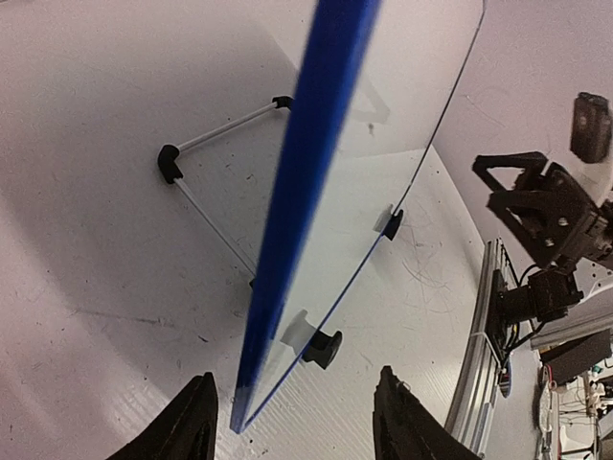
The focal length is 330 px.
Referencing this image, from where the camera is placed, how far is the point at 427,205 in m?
0.45

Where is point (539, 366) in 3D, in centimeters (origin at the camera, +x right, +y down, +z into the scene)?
(66.1, 39.0, 66.5)

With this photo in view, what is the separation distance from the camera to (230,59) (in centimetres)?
27.6

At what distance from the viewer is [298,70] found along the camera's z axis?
35.0 cm

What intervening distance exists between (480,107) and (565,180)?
1.306 feet

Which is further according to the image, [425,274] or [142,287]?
[425,274]

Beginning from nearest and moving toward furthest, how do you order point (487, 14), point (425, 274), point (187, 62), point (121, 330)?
point (121, 330) < point (187, 62) < point (425, 274) < point (487, 14)

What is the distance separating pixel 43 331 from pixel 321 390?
173 mm

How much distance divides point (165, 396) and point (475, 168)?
0.29m

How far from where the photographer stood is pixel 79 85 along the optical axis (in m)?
0.17

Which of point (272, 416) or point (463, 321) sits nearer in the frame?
point (272, 416)

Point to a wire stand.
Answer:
(220,129)

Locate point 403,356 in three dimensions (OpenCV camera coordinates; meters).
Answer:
(0.099, 0.124, 0.279)

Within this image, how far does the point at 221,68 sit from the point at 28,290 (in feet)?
0.77

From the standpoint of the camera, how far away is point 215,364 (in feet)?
0.54

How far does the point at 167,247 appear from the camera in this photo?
0.569 feet

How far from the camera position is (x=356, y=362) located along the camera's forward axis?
0.773 feet

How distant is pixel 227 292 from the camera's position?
18.9 centimetres
